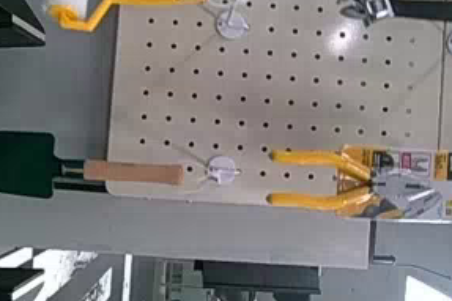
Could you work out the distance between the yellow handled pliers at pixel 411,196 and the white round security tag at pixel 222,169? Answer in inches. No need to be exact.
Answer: Around 8 inches, point to point.
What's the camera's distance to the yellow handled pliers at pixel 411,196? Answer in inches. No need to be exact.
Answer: The yellow handled pliers at pixel 411,196 sits about 13 inches away.
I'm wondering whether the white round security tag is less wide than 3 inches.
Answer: yes
